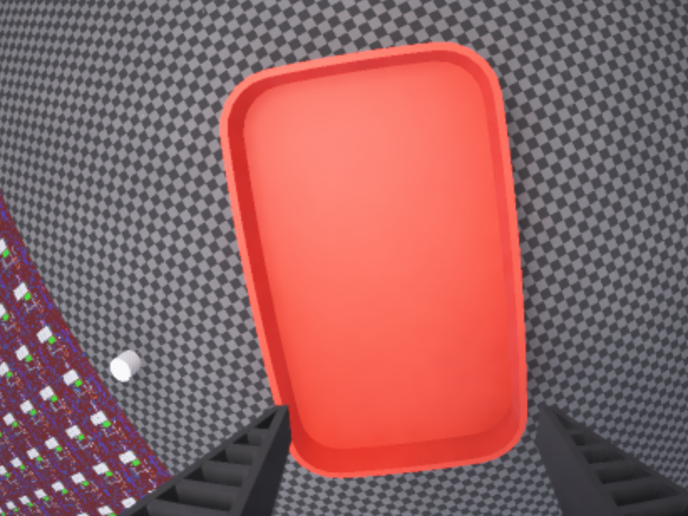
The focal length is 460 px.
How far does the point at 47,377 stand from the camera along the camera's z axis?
1.241 meters

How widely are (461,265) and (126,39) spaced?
33.1 centimetres

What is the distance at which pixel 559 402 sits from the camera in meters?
0.351

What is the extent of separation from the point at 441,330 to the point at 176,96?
0.278 metres

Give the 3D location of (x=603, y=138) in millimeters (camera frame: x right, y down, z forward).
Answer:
(196, -92, 303)

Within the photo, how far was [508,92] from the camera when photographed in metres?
0.306

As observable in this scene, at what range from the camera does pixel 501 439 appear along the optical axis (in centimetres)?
33.6

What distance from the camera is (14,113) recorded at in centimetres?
35.4

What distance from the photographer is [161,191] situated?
35.2 cm

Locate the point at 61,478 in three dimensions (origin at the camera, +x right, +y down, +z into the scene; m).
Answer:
(-1.053, 0.793, 1.340)

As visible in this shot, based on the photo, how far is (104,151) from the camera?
0.351 m

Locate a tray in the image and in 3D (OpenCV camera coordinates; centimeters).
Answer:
[382, 257], at (2.8, -0.1, 33.9)

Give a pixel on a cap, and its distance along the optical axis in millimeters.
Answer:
(126,366), 367 millimeters

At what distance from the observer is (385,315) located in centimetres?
34.8

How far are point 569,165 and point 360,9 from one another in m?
0.195

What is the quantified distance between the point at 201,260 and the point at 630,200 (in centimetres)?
34.5
